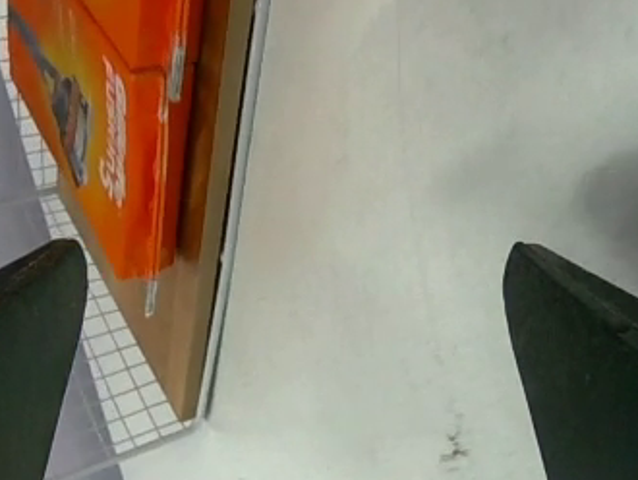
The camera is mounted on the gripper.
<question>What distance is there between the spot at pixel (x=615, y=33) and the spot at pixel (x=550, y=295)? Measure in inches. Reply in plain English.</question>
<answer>Going straight from the spot at pixel (x=615, y=33) to the spot at pixel (x=550, y=295) covers 2.2 inches.</answer>
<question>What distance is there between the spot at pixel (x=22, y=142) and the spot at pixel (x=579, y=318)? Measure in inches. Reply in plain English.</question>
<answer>Going straight from the spot at pixel (x=22, y=142) to the spot at pixel (x=579, y=318) covers 22.1 inches.</answer>
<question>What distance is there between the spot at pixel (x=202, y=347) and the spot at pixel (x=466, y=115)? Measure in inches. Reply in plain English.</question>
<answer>Going straight from the spot at pixel (x=202, y=347) to the spot at pixel (x=466, y=115) covers 8.0 inches.</answer>
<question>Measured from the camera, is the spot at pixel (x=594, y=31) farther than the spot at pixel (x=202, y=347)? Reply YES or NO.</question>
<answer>NO</answer>
